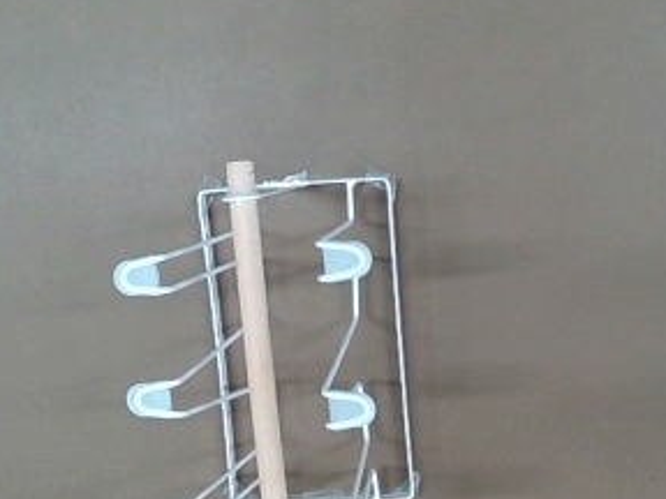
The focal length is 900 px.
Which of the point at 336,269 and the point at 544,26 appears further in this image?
the point at 544,26

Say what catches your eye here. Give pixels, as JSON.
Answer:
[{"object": "holder", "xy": [274, 386]}]

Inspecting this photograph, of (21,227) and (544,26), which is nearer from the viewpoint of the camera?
(544,26)

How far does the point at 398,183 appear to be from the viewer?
2.015ft

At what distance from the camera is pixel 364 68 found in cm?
61.0

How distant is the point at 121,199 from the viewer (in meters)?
0.640

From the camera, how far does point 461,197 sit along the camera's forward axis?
24.00 inches

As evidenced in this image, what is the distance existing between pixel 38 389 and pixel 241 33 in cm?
29.3

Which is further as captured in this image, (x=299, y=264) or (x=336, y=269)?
(x=299, y=264)

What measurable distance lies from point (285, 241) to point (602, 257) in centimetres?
21.7

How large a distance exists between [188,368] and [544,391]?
0.253 m

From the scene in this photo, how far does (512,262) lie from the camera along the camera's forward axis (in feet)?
1.998

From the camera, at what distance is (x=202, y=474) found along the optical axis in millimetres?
651

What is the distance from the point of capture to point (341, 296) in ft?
2.051

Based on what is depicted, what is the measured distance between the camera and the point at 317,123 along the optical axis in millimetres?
617

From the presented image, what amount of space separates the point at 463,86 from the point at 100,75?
0.808 feet

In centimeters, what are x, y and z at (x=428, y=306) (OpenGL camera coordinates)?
(6.7, -4.0, -61.9)

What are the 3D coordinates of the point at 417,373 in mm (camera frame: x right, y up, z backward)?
(60, -87, -624)
